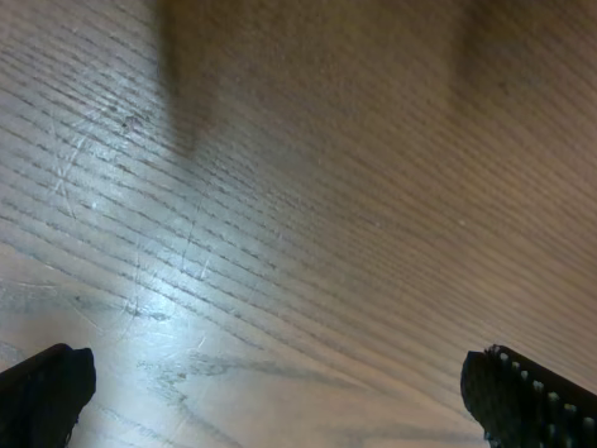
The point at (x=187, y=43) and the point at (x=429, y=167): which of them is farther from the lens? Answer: The point at (x=429, y=167).
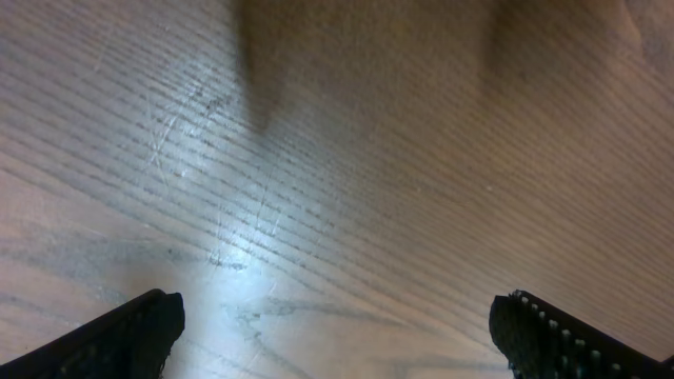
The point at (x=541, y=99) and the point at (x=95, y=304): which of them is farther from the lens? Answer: The point at (x=95, y=304).
